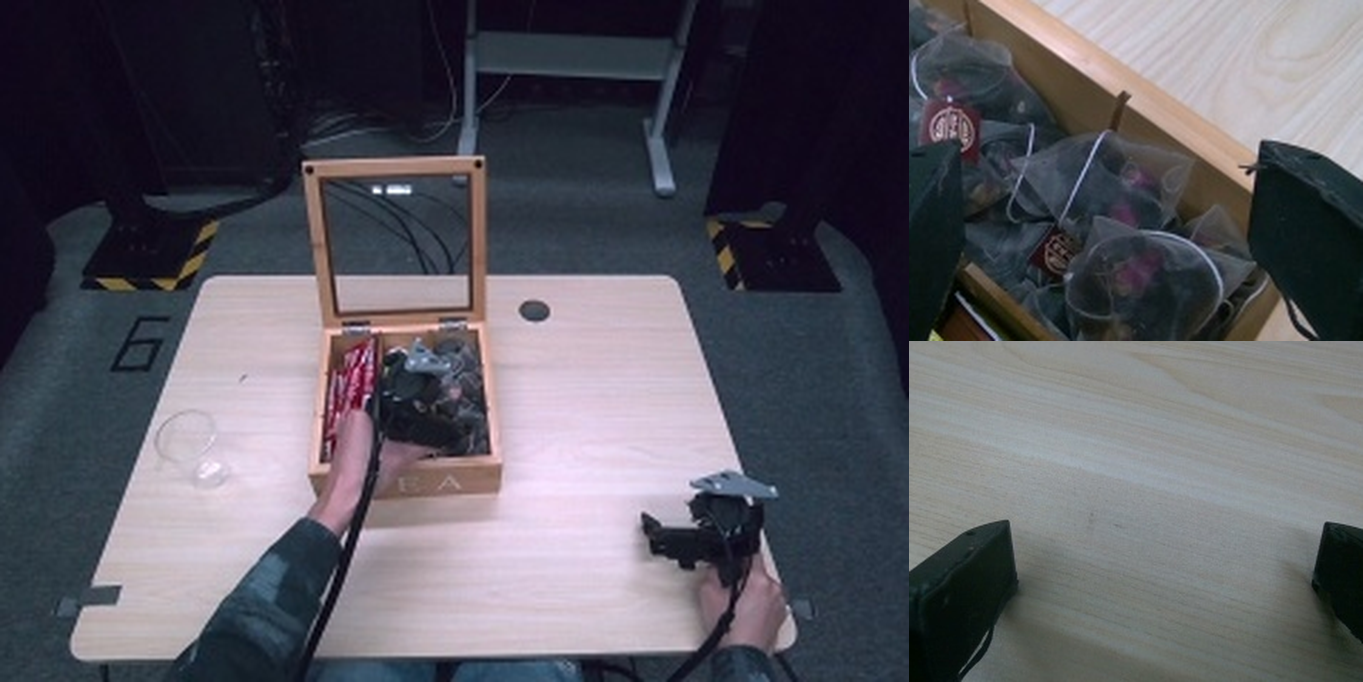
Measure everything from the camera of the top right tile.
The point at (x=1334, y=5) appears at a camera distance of 30.4 centimeters.
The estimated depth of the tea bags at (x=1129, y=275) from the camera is 14.2 centimeters.
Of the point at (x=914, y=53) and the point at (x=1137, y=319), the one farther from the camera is the point at (x=914, y=53).
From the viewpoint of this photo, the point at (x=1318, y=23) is 29.4 centimeters away.
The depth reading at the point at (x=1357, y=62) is 28.5 centimeters.
